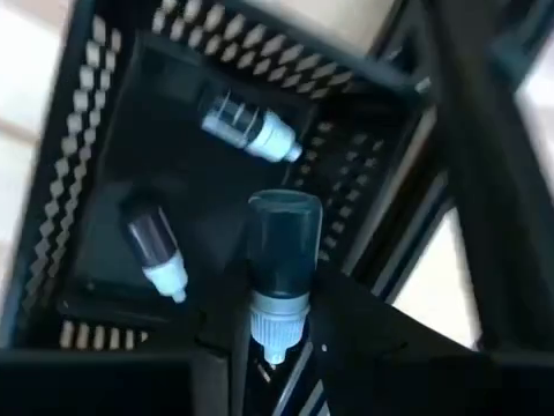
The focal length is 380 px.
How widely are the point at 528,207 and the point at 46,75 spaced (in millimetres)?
166

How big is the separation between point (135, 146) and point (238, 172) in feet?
0.152

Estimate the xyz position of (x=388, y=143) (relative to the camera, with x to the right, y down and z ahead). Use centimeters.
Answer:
(4.0, -2.3, 13.9)

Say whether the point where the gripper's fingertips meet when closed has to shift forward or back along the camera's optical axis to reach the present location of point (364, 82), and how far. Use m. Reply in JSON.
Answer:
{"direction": "forward", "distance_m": 0.021}

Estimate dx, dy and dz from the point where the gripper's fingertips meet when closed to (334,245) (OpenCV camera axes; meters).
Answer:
(0.021, -0.004, 0.043)

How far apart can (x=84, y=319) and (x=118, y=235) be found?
44 millimetres

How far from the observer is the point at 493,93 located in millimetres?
131

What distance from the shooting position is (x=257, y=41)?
0.398ft

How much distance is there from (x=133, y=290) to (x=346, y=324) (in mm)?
130

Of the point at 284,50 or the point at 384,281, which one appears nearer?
the point at 284,50

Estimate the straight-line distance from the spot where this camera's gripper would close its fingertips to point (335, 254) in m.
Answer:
0.046

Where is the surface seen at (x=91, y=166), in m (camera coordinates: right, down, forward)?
(-0.075, -0.017, 0.146)

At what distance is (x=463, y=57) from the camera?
137 millimetres

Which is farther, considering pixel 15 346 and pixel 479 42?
pixel 479 42

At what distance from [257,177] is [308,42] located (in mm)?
73

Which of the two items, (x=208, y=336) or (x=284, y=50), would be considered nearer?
(x=208, y=336)

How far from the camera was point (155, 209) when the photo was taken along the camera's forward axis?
0.156 metres

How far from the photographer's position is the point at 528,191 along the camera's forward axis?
112mm

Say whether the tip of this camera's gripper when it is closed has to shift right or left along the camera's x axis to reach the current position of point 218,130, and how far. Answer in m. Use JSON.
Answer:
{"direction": "left", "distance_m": 0.025}

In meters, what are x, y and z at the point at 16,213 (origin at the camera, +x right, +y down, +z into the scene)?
(-0.108, 0.002, 0.147)

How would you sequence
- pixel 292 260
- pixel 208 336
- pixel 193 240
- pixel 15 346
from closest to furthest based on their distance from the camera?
1. pixel 208 336
2. pixel 292 260
3. pixel 15 346
4. pixel 193 240

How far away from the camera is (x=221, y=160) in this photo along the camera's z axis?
16.7cm

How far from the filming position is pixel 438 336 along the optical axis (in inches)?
2.59

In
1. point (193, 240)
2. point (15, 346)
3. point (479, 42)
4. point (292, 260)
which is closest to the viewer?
point (292, 260)

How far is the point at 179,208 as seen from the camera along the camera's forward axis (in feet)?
0.552

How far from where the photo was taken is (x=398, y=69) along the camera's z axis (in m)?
0.163

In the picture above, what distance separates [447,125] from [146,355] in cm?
12.9
